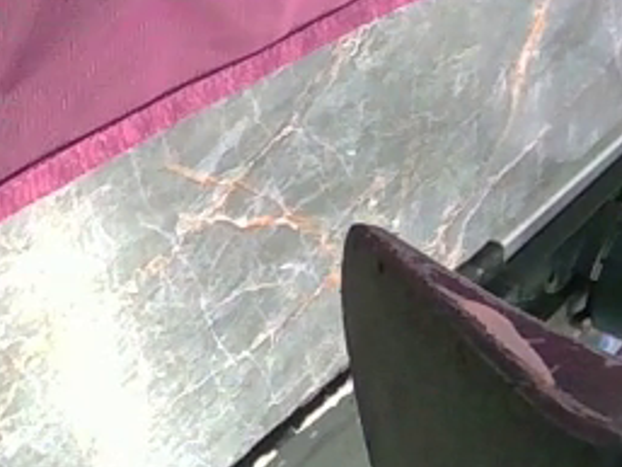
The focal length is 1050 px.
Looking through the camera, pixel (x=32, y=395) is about 0.240 m away.
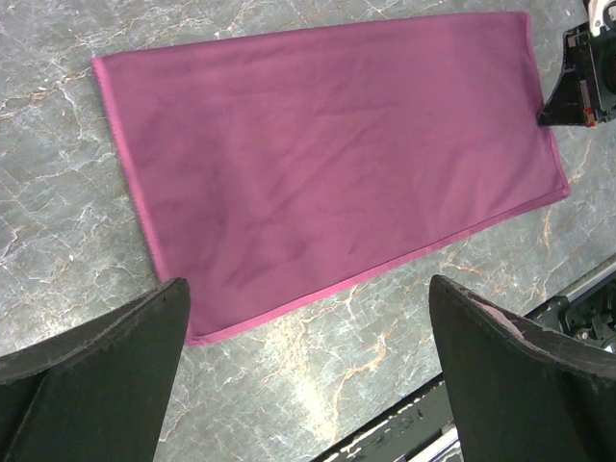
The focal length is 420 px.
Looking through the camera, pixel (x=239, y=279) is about 0.344 m away.
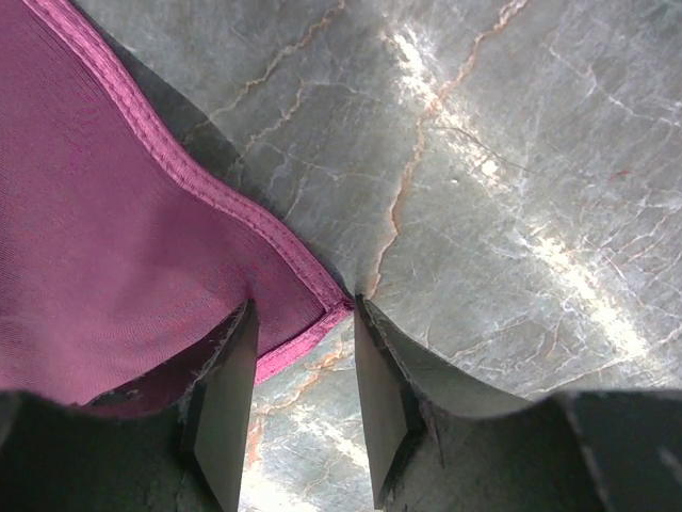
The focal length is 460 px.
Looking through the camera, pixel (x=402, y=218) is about 0.137 m away.
